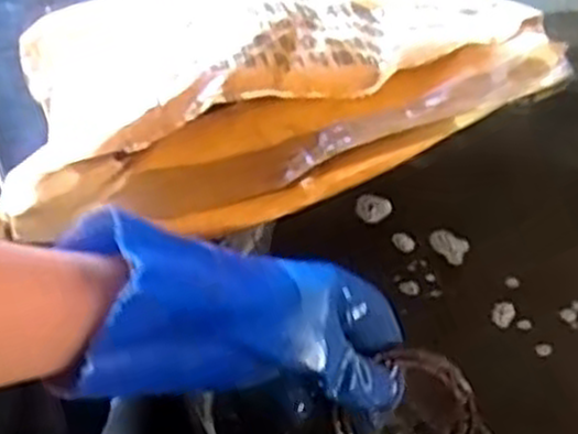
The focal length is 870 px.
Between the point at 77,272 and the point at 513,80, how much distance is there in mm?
309

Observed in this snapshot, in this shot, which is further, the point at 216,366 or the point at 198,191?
the point at 198,191

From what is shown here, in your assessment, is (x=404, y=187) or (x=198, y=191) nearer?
(x=198, y=191)

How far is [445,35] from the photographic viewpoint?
0.617 meters

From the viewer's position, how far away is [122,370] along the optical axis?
16.82 inches

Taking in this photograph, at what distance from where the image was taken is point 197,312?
43.0 centimetres

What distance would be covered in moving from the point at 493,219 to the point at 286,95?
0.219 m

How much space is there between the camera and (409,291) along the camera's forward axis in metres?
0.657

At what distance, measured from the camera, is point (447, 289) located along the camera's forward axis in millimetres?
663

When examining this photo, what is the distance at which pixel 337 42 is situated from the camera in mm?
614

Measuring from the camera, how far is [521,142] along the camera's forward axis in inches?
28.50

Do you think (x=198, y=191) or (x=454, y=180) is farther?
(x=454, y=180)

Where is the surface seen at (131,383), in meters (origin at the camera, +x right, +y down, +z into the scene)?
(-0.081, 0.085, 0.436)

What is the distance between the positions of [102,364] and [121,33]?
60.4 cm

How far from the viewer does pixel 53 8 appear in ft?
3.354

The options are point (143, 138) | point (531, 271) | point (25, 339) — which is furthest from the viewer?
point (531, 271)

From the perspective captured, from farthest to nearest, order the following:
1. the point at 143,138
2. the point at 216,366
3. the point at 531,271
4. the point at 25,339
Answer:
the point at 531,271, the point at 143,138, the point at 216,366, the point at 25,339

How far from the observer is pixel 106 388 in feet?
1.401

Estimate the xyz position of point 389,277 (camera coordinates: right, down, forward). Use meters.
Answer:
(0.076, 0.046, 0.665)

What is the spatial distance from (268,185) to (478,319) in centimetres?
20.3

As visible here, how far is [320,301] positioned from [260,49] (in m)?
0.192

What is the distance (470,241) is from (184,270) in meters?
0.334

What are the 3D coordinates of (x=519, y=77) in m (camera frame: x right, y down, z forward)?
(0.145, -0.088, 0.565)
